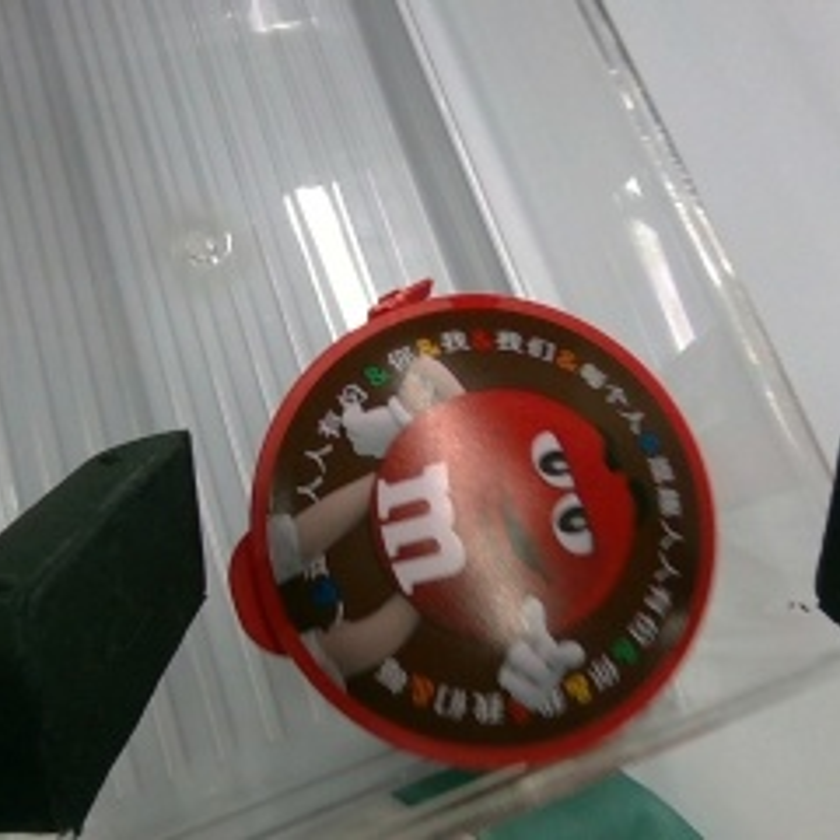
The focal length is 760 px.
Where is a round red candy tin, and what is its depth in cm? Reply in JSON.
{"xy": [477, 554], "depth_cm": 9.7}
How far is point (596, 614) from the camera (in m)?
0.10
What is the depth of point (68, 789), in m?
0.07
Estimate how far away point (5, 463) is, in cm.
16.7
